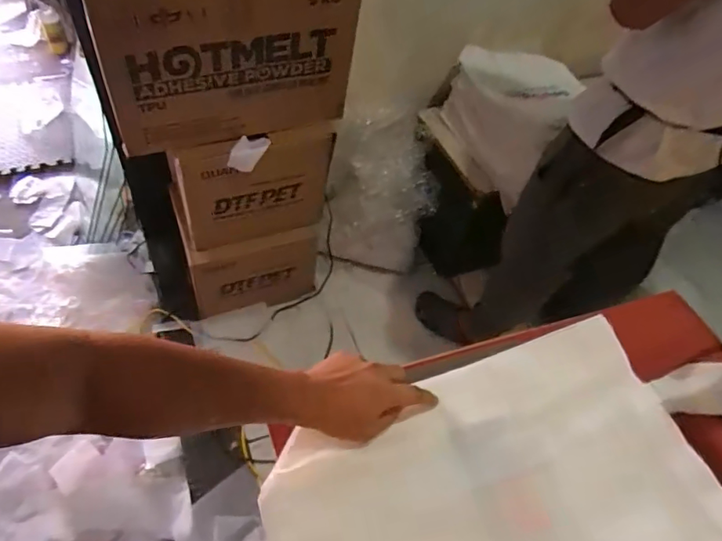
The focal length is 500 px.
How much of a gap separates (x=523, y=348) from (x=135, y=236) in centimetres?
151.5

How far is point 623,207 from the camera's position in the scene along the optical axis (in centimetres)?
108.7

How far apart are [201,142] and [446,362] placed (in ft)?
2.575

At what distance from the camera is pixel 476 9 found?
63.58 inches

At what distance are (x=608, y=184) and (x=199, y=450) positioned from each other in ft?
3.913

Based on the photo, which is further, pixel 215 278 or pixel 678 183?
pixel 215 278

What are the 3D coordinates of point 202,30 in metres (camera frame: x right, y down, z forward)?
(-0.307, -0.466, 0.910)

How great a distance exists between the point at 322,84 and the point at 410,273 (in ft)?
2.635

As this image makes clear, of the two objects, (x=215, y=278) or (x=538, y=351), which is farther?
(x=215, y=278)

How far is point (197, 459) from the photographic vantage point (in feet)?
4.416

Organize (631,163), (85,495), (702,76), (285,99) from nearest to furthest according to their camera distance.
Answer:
(702,76)
(631,163)
(285,99)
(85,495)

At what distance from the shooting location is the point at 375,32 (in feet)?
5.185

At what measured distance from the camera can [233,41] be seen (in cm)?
96.2

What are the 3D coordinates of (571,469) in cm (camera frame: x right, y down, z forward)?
(22.3, 21.4, 58.5)

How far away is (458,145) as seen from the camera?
1634 mm

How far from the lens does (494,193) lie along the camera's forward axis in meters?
1.553

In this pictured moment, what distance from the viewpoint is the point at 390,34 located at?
5.259ft

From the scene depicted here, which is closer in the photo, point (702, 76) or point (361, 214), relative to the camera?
point (702, 76)

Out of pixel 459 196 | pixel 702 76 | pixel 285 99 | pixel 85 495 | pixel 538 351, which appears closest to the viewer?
pixel 538 351

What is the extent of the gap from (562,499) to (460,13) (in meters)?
1.517

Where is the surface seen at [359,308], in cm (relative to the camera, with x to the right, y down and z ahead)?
(-1.5, 12.8, 173.3)

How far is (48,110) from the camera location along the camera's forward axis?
78.07 inches

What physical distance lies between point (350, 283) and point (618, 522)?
1263 millimetres
